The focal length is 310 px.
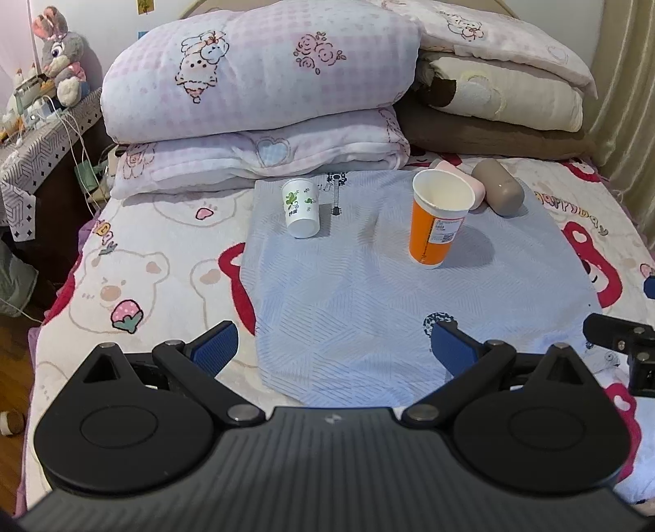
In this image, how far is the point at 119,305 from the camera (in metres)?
0.429

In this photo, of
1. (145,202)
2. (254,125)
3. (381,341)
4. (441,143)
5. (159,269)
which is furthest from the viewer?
(441,143)

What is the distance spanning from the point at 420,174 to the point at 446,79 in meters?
0.337

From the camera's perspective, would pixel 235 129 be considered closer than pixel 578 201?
Yes

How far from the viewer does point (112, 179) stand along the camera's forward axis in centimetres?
93.0

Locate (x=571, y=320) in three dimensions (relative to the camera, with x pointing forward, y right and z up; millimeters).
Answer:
(378, 394, -109)

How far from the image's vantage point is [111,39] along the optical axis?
2.492 ft

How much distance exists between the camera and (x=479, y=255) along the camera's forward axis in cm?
47.2

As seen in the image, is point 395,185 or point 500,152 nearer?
point 395,185

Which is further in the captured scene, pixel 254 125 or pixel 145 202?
pixel 145 202

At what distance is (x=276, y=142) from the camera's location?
1.853ft

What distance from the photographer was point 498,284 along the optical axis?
17.10 inches

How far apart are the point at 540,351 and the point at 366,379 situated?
25.6cm

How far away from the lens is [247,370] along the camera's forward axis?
0.387m

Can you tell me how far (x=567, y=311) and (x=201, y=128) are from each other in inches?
28.49

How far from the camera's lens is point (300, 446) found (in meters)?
0.051

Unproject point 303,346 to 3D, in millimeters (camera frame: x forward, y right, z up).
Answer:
(380, -37, -120)

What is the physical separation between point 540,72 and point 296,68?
2.044 feet

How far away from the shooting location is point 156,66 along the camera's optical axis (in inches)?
16.19

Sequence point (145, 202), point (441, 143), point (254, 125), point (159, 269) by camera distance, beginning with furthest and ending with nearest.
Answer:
point (441, 143), point (145, 202), point (254, 125), point (159, 269)

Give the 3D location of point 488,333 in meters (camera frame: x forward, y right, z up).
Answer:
(0.382, 0.223, -0.113)

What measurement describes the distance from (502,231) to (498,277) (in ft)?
0.370

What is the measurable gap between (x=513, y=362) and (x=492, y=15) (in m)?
0.982
